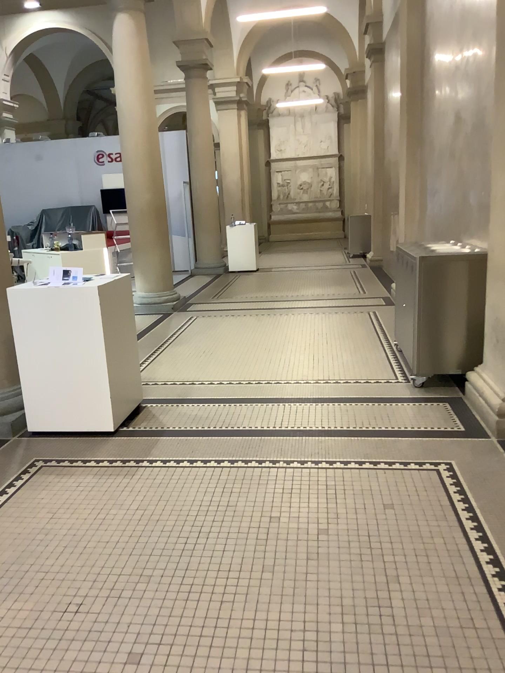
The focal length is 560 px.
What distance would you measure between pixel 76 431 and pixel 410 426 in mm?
2182

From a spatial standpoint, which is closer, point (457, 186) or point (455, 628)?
point (455, 628)

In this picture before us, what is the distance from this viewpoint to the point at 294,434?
141 inches

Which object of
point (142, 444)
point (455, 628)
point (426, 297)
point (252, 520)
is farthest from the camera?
point (426, 297)

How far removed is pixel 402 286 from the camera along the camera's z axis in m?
4.27

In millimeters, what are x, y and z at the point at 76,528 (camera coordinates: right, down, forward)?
(-818, 931, 2611)

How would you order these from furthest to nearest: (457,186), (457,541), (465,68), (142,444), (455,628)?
1. (457,186)
2. (465,68)
3. (142,444)
4. (457,541)
5. (455,628)

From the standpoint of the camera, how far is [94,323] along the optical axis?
3520mm

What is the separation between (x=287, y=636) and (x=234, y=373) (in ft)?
9.75

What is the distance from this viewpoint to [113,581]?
2.23m

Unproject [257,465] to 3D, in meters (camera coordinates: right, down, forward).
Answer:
(0.04, 0.77, 3.17)

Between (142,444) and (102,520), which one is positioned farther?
(142,444)

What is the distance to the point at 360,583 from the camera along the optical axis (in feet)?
7.03

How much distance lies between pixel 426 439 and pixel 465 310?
1.16 meters

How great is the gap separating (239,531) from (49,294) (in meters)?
1.94

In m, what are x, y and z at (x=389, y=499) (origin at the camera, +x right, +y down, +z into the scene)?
(0.67, 0.83, 2.73)

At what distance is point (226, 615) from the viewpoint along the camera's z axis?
2023mm

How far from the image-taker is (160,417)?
3934mm

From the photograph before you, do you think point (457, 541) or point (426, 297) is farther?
point (426, 297)

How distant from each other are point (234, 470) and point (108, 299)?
1365 mm

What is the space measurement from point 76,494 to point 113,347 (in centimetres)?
105

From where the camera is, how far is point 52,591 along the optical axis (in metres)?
2.19

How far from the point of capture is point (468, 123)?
4523 millimetres
